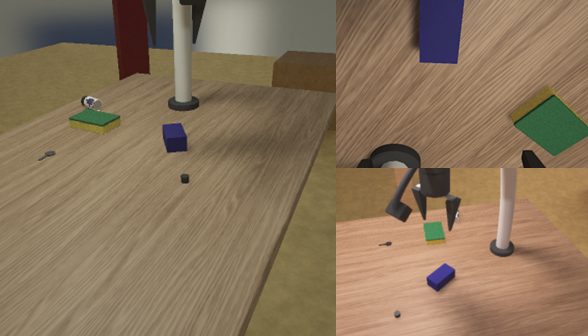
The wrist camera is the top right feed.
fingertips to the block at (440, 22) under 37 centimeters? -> Yes.
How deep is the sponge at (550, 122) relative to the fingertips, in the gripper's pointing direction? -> 20.0 centimeters.
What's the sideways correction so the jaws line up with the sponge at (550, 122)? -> Right 16.3 centimeters.
